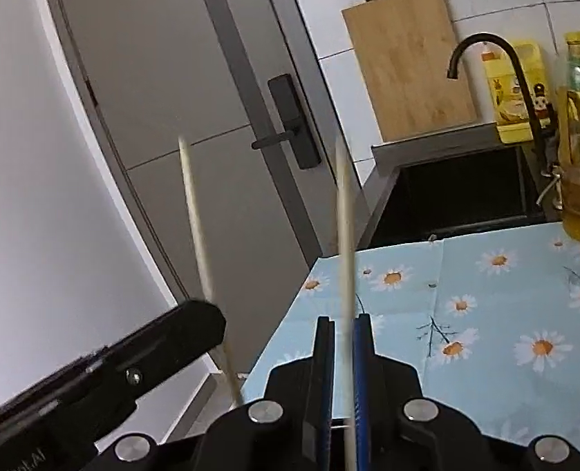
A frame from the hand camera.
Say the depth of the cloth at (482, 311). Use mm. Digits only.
461
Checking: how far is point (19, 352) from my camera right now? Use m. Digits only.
1.161
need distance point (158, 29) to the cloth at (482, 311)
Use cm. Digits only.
123.2
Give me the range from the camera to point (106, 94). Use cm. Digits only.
138.6
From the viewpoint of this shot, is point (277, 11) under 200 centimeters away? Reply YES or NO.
YES
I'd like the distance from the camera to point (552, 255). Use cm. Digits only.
48.9
